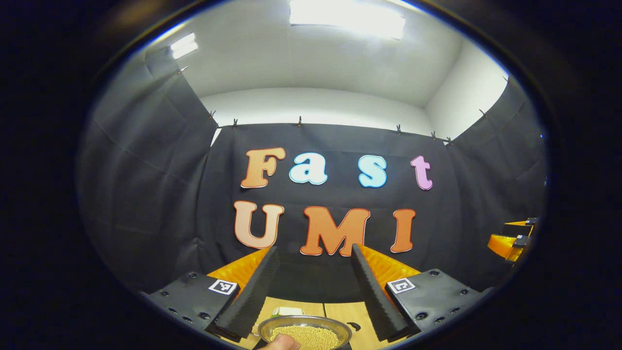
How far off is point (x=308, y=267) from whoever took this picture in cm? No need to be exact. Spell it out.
sixty-nine centimetres
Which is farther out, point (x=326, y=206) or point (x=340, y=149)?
point (x=340, y=149)
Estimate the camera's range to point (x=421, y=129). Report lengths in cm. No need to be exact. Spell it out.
one hundred seventy-eight centimetres
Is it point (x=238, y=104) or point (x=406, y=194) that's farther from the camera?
point (x=238, y=104)
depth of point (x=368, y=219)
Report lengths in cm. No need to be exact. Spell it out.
seventy-four centimetres
